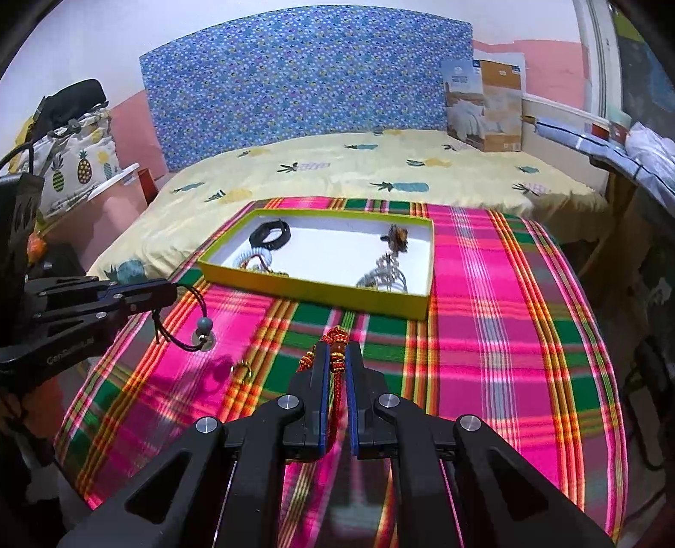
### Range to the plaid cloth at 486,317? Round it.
The plaid cloth at 486,317 is at a depth of 24 centimetres.

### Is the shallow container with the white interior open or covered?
The shallow container is open at the top.

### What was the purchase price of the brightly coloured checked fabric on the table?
The photo does not show what the fabric cost, so its price cannot be determined.

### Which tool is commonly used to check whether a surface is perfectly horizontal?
A spirit level.

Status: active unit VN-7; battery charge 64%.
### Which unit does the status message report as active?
The active unit is VN-7.

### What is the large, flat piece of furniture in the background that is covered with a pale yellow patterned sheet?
It is a bed.

